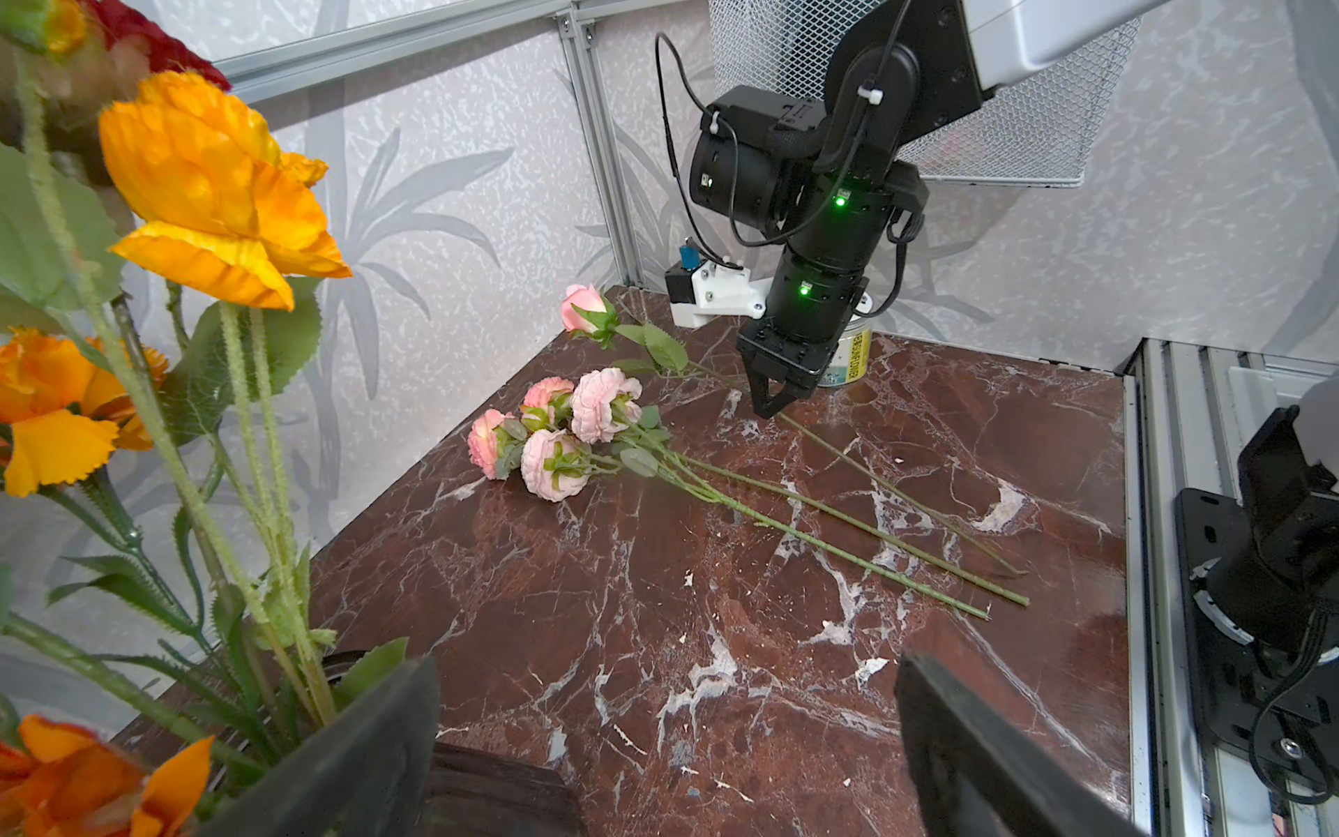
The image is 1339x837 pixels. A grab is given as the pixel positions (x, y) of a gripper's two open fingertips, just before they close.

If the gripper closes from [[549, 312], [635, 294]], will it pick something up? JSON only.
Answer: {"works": false, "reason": "misses"}

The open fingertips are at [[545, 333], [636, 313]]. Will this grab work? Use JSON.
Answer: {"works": true}

